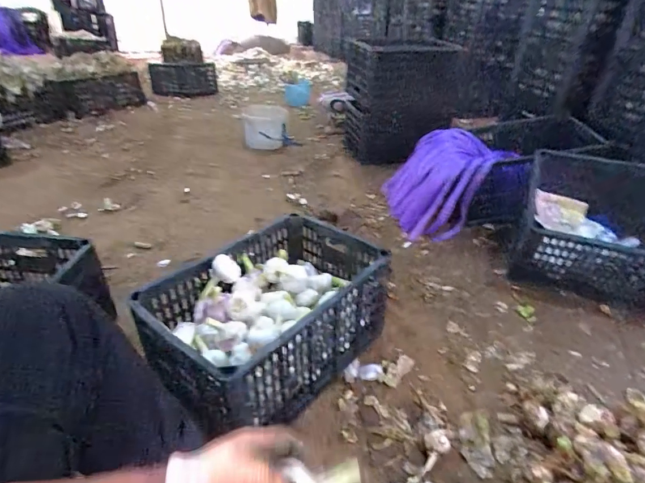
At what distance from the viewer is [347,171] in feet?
5.897

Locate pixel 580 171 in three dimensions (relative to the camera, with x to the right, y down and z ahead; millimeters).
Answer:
(771, -211, 1143)

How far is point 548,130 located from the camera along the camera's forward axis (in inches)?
55.70

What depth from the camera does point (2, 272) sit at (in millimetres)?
904

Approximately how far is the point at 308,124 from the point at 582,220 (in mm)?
1850

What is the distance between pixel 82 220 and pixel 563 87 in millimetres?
1821

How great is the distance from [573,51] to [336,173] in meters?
1.019

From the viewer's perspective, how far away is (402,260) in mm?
1194

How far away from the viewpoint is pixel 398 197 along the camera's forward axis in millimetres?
1400

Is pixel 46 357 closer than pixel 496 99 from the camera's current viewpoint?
Yes

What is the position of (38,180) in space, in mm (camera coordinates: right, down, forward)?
(-1271, -274, 1808)

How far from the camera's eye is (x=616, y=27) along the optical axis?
1215 mm

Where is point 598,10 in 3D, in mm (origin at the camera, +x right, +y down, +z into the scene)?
(934, -783, 1291)

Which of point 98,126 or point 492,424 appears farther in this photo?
point 98,126

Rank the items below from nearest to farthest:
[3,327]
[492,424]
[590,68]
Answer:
1. [492,424]
2. [3,327]
3. [590,68]

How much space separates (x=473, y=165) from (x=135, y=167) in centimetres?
147.6

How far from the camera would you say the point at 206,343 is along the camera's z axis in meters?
0.753

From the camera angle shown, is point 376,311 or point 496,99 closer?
point 376,311

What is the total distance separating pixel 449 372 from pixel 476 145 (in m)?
0.751

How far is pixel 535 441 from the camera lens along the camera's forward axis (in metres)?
0.683

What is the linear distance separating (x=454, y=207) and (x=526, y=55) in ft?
2.547

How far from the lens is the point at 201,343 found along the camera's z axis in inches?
29.65

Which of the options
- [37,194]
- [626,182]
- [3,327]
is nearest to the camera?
[3,327]
